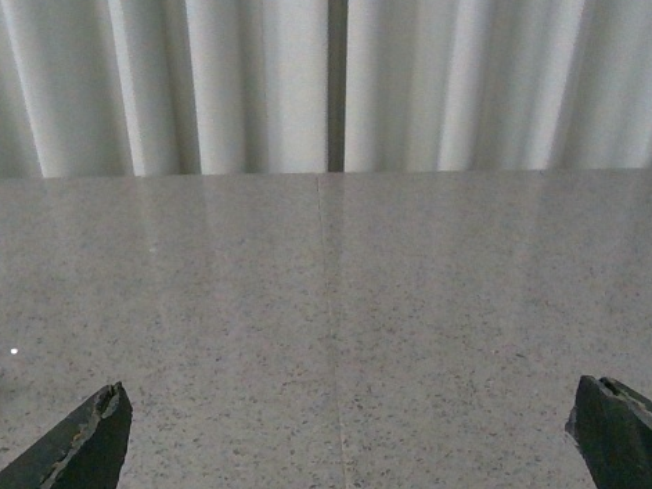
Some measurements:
1. Next, the distance between the spot at column 182, row 115 and the spot at column 36, row 227. Report lengths in metres. Roughly is fine.
0.23
2. I want to know how far the spot at column 399, row 374 is from the spot at column 519, row 351. Report lengths in metres. Roughly is fine.
0.09
3. depth from camera for the spot at column 182, row 115
Report lengths in metres. Roughly is fine.
0.67
4. Tell which is farther away: the spot at column 519, row 351 or the spot at column 36, row 227.
spot at column 36, row 227
5. Tell me by how much the spot at column 647, row 202 is farther from the camera than the spot at column 399, row 374. Report lengths in metres. Roughly is fine.
0.25
6. Pick the nearer of the spot at column 595, row 308 and the spot at column 411, row 237.
spot at column 595, row 308
7. How much is the distance from the spot at column 595, row 308 to the spot at column 411, row 237? Report lengths in metres. Roughly is fine.
0.16
